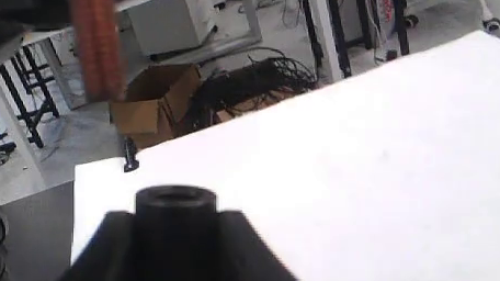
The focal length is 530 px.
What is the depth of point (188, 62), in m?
2.906
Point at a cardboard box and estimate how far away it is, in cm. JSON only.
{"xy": [148, 116], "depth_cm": 205.0}
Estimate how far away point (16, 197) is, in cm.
222.4
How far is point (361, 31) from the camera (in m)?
2.369
